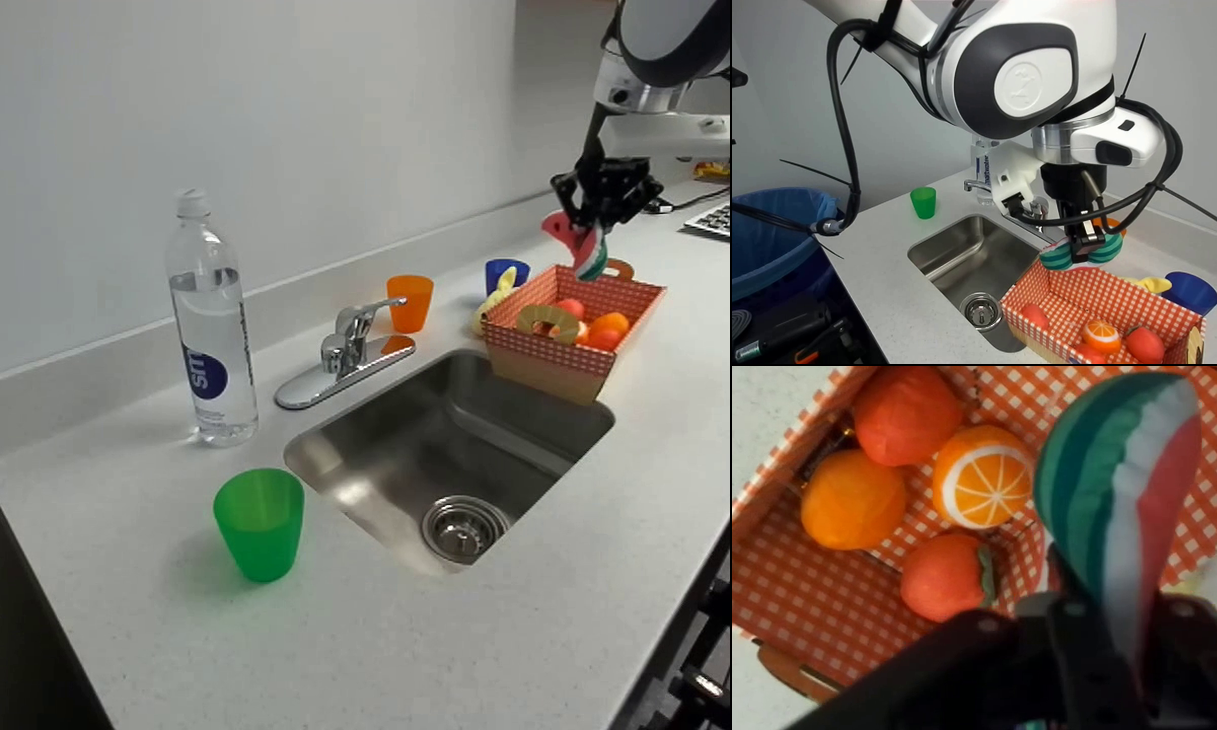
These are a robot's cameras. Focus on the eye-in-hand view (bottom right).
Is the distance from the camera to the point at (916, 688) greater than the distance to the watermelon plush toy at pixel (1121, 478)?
no
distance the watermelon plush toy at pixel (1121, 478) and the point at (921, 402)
I'd say 18.1 centimetres.
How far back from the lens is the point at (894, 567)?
It's 39.0 centimetres away.
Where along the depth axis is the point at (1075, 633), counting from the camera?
11.9 centimetres.
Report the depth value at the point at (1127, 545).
Close to 13.4 centimetres.
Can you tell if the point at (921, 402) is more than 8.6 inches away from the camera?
yes
